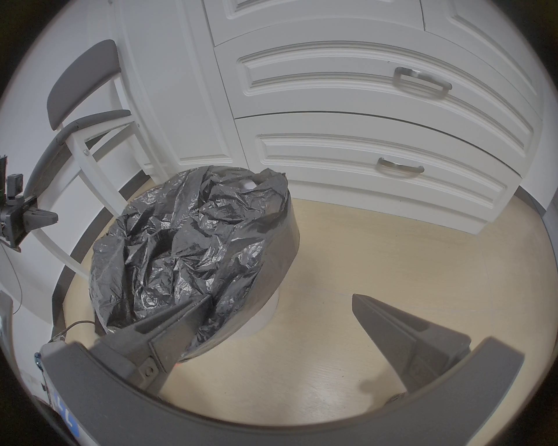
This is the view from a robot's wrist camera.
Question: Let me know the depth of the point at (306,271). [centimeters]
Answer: 32.9 centimeters

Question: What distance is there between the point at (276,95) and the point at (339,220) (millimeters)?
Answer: 343 millimeters

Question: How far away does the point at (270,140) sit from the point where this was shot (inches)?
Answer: 13.7 inches

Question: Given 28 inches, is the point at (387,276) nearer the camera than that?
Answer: yes

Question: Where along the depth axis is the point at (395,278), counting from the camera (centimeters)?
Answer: 27.7 centimeters

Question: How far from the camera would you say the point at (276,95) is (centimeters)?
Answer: 25.3 centimeters

